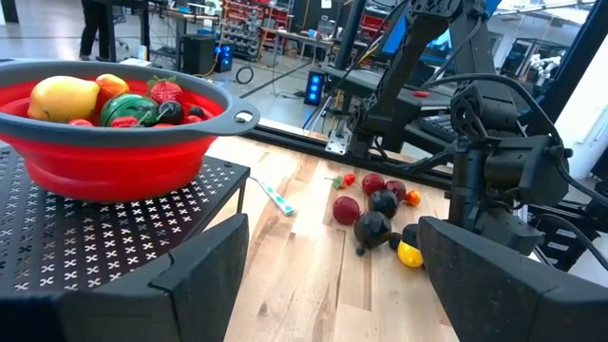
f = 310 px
To grasp the dark red fruit seen at column 345, row 208, what opening width is needed? About 4.6 centimeters
depth from camera for the dark red fruit seen at column 345, row 208 About 53.2 centimeters
Out of the yellow fruit seen at column 64, row 94 and the red bowl, which one is the farther away? The yellow fruit
